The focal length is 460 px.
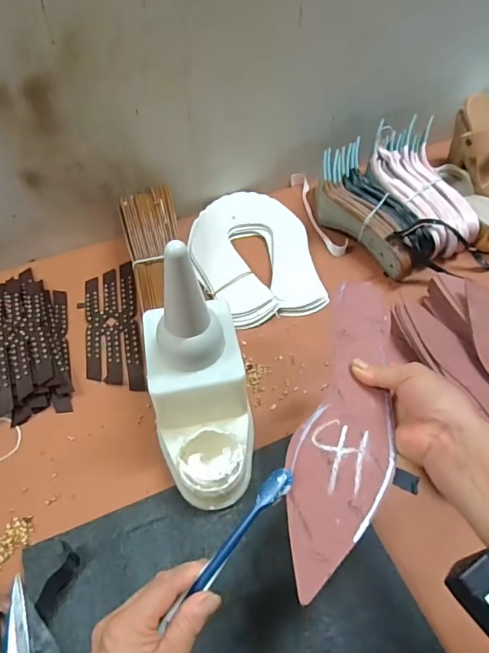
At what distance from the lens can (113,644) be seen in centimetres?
28.9

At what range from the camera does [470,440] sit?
324 mm

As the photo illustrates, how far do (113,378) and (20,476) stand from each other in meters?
0.150

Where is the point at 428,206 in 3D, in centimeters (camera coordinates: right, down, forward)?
(27.5, -17.9, 68.2)

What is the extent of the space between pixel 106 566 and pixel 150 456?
0.388 feet

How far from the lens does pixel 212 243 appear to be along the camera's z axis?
695 millimetres

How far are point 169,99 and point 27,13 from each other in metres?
0.185

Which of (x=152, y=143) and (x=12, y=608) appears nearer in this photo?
(x=12, y=608)

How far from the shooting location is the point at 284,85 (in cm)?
64.7

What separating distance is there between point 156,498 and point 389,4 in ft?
2.385

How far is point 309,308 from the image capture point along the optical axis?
63.3cm

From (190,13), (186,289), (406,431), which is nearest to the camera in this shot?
(406,431)

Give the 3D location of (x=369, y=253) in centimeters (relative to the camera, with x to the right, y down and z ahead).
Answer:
(19.2, -11.2, 70.3)

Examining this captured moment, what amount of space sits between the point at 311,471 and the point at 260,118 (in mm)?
513

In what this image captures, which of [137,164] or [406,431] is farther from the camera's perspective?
[137,164]

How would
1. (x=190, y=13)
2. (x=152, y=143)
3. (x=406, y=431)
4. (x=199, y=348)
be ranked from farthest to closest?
1. (x=152, y=143)
2. (x=190, y=13)
3. (x=199, y=348)
4. (x=406, y=431)

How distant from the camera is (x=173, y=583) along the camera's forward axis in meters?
0.323

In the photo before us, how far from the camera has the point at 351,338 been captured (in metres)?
0.420

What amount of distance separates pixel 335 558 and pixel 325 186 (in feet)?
1.693

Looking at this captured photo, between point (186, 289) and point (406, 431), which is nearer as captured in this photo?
point (406, 431)

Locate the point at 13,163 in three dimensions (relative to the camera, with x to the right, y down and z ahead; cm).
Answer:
(-29.5, -20.8, 58.3)

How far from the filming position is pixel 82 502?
498 mm

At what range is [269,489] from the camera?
0.342 m
